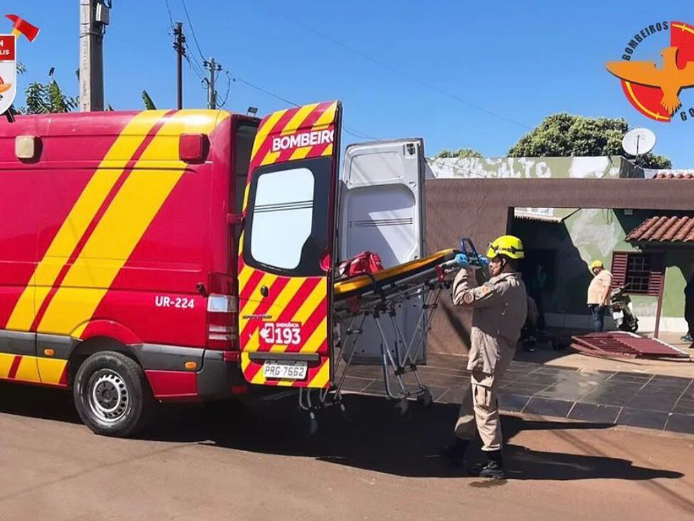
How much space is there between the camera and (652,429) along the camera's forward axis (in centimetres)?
657

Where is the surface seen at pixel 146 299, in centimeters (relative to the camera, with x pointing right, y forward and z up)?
(-158, 540, -31)

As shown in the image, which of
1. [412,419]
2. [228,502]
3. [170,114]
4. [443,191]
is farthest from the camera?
[443,191]

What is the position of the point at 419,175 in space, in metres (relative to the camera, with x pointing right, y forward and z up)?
(0.71, 6.75, 0.84)

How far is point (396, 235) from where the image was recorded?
6.90m

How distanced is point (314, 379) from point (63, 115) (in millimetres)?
3163

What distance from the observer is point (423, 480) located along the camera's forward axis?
4984mm

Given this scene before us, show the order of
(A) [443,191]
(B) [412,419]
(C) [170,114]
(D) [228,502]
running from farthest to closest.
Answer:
(A) [443,191] > (B) [412,419] > (C) [170,114] > (D) [228,502]

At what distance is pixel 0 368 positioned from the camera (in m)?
5.99

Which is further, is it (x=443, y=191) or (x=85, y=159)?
(x=443, y=191)

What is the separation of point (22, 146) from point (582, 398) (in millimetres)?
6329

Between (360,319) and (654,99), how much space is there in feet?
34.9

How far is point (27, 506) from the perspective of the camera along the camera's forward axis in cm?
420

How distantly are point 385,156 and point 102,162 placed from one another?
9.03 ft

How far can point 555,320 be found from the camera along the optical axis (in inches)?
664

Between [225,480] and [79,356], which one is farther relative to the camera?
[79,356]

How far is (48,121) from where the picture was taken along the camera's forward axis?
19.2 ft

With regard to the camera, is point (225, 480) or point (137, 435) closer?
point (225, 480)

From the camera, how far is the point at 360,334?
609cm

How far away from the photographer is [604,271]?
43.3 feet

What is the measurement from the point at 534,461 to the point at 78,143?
456cm

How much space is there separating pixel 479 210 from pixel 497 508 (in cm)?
668

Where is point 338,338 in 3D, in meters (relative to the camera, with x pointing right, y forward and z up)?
(-0.07, 5.59, -0.63)
